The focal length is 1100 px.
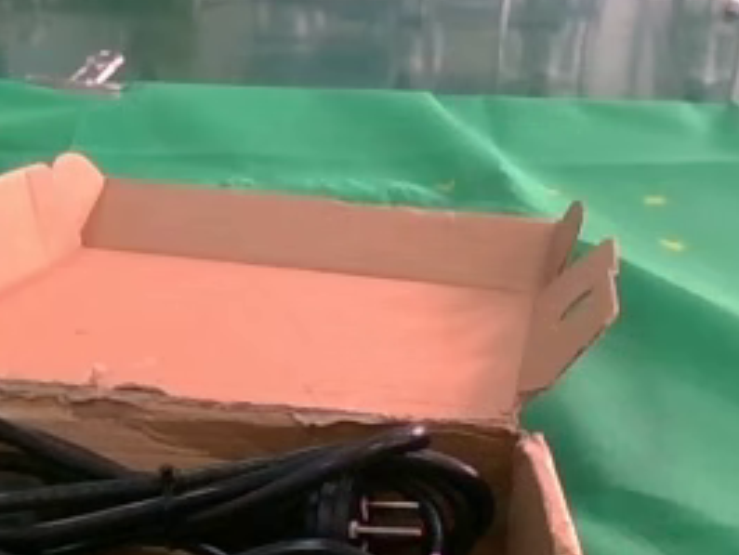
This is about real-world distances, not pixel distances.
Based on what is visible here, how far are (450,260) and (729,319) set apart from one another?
12.6cm

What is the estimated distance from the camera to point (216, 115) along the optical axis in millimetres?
679

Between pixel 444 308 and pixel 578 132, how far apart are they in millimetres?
242

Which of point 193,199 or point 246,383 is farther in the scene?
point 193,199

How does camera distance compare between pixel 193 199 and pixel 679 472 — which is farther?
pixel 193 199

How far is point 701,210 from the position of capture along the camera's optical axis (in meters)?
0.588

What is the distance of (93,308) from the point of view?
17.99 inches

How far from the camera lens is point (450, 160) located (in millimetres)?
630

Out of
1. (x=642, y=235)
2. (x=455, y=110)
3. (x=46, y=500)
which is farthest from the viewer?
(x=455, y=110)

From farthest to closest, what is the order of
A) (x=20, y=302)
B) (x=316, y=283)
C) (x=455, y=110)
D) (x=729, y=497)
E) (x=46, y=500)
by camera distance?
(x=455, y=110)
(x=316, y=283)
(x=20, y=302)
(x=729, y=497)
(x=46, y=500)

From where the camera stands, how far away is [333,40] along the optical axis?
289.3 cm

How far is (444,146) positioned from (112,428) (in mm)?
344

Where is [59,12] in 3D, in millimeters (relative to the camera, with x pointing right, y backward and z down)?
(-863, -3067, -734)

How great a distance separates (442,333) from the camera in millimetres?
455

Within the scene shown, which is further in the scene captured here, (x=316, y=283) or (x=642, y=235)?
(x=642, y=235)

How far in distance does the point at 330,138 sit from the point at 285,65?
7.018 feet

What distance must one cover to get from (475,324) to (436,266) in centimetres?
5.3

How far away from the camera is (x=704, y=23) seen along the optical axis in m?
3.014

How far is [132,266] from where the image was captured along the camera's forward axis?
1.681 feet

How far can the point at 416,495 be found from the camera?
32.8 cm

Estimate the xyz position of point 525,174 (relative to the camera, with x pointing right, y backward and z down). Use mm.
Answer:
(87, -620, -57)

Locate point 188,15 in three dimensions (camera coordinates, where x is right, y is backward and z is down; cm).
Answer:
(-50.0, -304.6, -71.7)

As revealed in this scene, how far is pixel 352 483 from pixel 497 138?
1.255 feet
